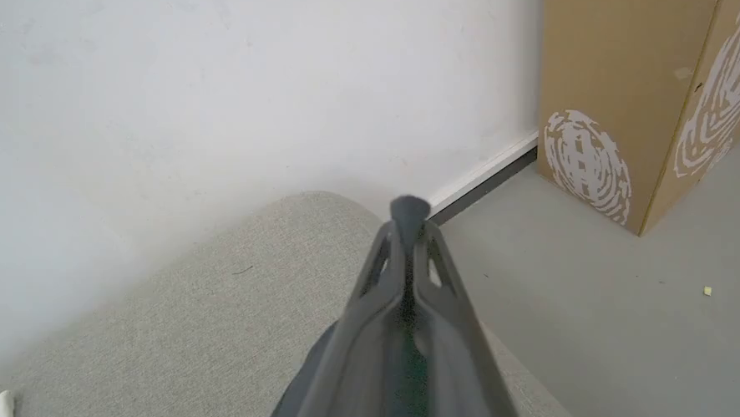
**Is the brown cardboard box at (630, 48) less than 1000 millimeters from the camera?**
Yep

**What's the as-the-crow-flies distance from point (529, 48) to the brown cardboard box at (630, 48)? I need it in millimetres. Answer in a sentence.**
In the real scene, point (529, 48) and the brown cardboard box at (630, 48) are separated by 201 millimeters, point to point.

**I need to know which of point (391, 1) and point (216, 402) is farther from the camera. Answer in a sentence.**
Out of point (391, 1) and point (216, 402), the one further from the camera is point (391, 1).

**Can you measure point (622, 17) to point (5, 20)? I need it in millimetres. Answer in a sentence.**
The distance separating point (622, 17) and point (5, 20) is roughly 662 millimeters.

**the camera and point (5, 20) more than 700 millimeters apart?**
Nope

